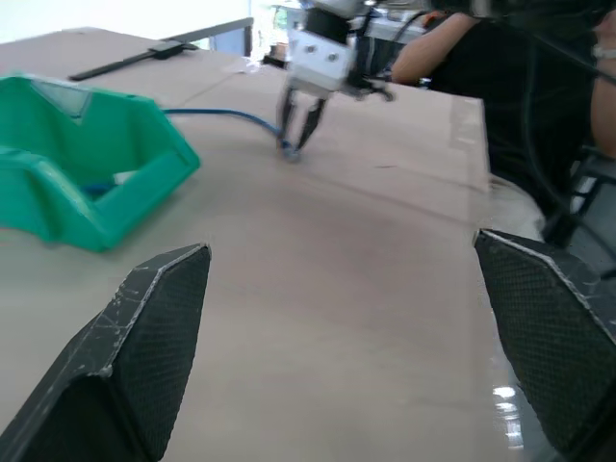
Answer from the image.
<question>Which is farther out, the surface at <99, 89> or the surface at <5, 192>? Use a full sentence.</question>
<answer>Checking the surface at <99, 89> against the surface at <5, 192>, the farther from the camera turns out to be the surface at <99, 89>.</answer>
<question>What depth would a depth sensor at the camera report for the surface at <279, 186> (m)? Use a full sentence.</question>
<answer>The surface at <279, 186> lies at roughly 0.359 m from the camera.</answer>
<question>From the surface at <316, 80>, how far is the surface at <5, 192> (m)? Use a full sentence.</question>
<answer>A string stretched from the surface at <316, 80> to the surface at <5, 192> would measure 0.244 m.</answer>
<question>Quick one: depth of the surface at <438, 217> (m)? Use a full sentence.</question>
<answer>From the viewpoint of this photo, the surface at <438, 217> is 0.334 m away.</answer>
<question>How far would I have to move to get from the surface at <438, 217> to the surface at <279, 186> in a straight line (m)? Use a full sentence.</question>
<answer>The distance of the surface at <438, 217> from the surface at <279, 186> is about 0.147 m.</answer>
